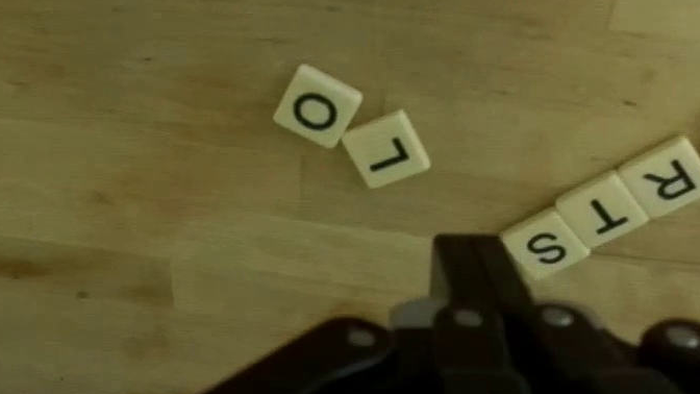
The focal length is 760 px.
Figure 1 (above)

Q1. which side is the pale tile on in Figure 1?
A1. Right

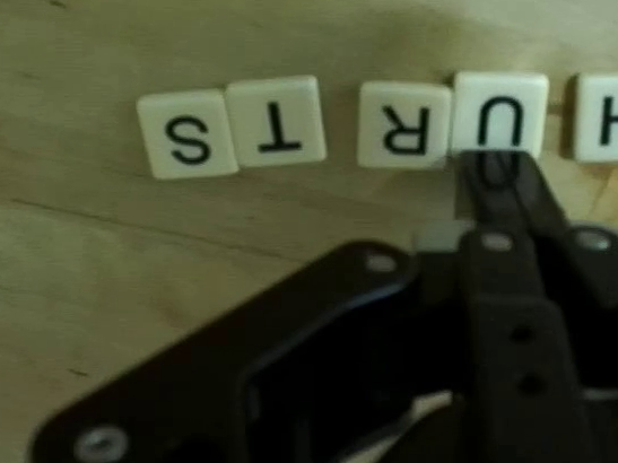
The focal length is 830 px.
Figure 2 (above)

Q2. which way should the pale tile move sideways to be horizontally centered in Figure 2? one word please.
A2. Right

